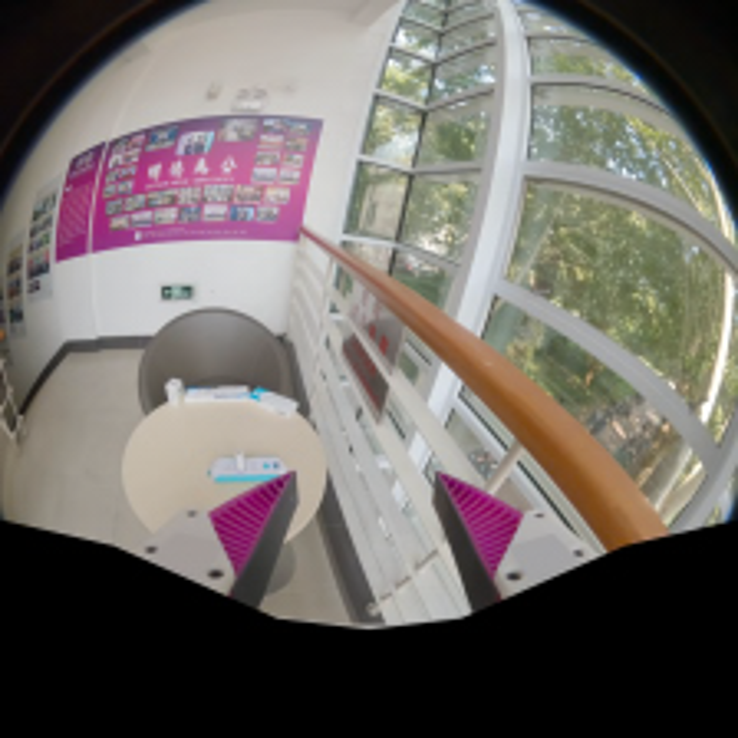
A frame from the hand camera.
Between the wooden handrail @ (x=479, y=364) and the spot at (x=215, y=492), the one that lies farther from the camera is the spot at (x=215, y=492).
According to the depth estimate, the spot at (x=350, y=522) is 100 cm from the camera.
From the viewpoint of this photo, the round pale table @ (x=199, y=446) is 67 cm away.
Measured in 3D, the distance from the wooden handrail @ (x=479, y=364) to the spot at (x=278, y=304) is 249 cm.
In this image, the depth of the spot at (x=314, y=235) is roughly 159 cm.
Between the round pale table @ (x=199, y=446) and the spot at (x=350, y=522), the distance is 64 cm.
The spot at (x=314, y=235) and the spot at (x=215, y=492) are 150 cm apart.
